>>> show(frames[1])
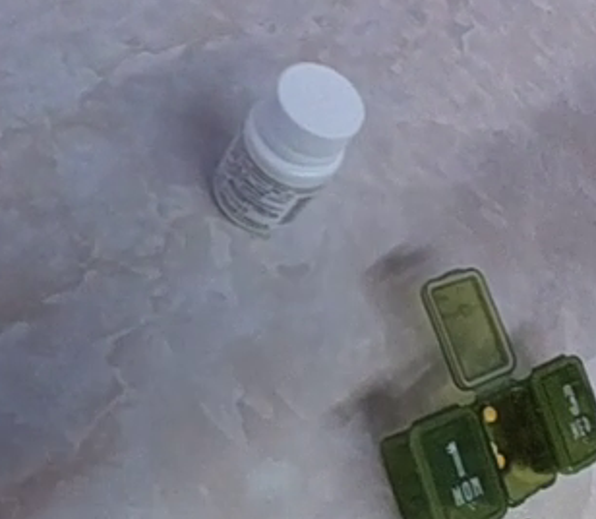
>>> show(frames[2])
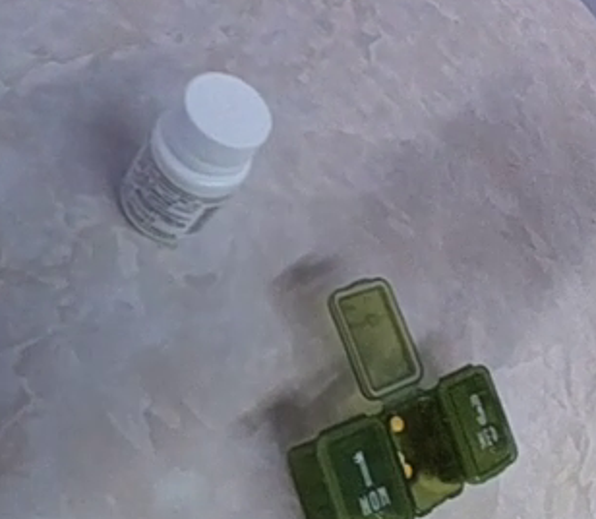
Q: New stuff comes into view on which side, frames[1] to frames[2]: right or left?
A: right
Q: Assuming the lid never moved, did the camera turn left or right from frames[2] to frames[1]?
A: left
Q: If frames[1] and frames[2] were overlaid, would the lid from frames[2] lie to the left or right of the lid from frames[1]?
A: left
